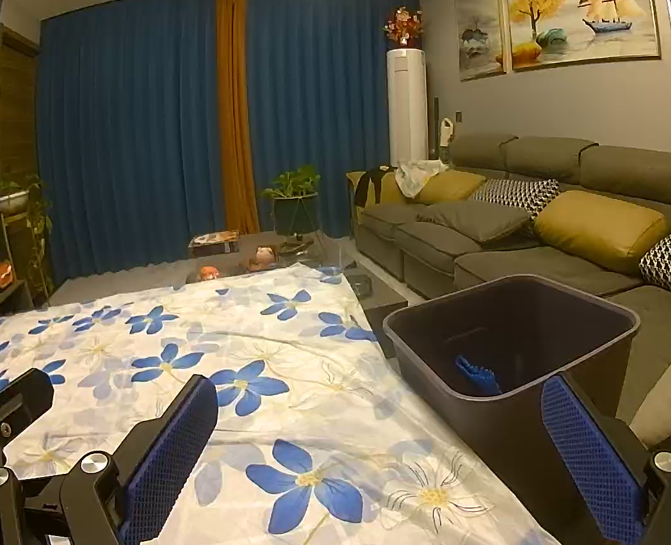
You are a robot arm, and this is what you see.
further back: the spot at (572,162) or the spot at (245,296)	The spot at (572,162)
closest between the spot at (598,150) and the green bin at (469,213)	Green bin not found
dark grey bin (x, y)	(515,345)
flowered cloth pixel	(278,376)
